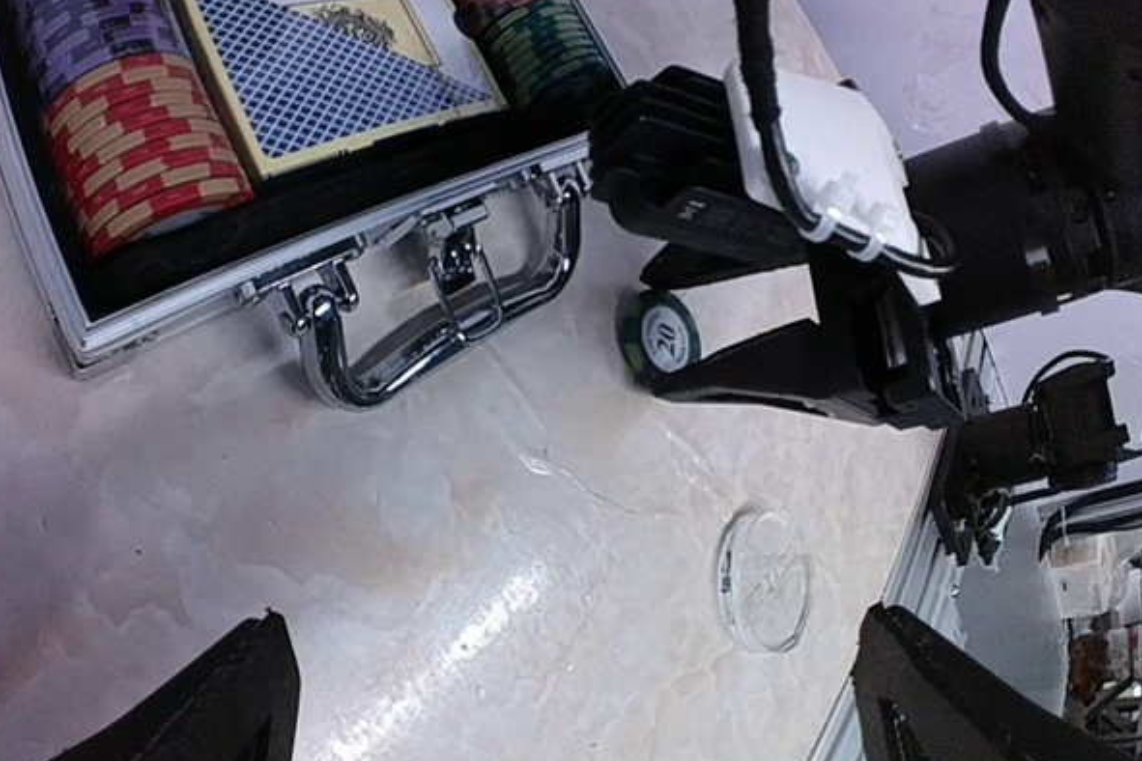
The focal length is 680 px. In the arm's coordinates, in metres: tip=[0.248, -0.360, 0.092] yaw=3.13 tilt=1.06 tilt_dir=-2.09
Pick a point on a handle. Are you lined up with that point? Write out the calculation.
Handle: pixel (435, 338)
Where the gripper would land, going straight down: (349, 630)
Offset right in the image ≈ 0.015 m
Offset up in the image ≈ 0.079 m
Image right, in the arm's axes = (cos(yaw), sin(yaw)) = (cos(3.13), sin(3.13)) = (-1.000, 0.012)
Image up, in the arm's axes = (-sin(yaw), cos(yaw)) = (-0.012, -1.000)
Move = offset right × image right + offset up × image up = 0.015 × (-1.000, 0.012) + 0.079 × (-0.012, -1.000) = (-0.016, -0.079) m
Target = tip + move = (0.248, -0.360) + (-0.016, -0.079) = (0.232, -0.439) m
Length of the move = √((-0.016)² + (-0.079)²) = 0.081 m
Lined up (within 0.02 m)? 0.081 ≥ 0.02, so no
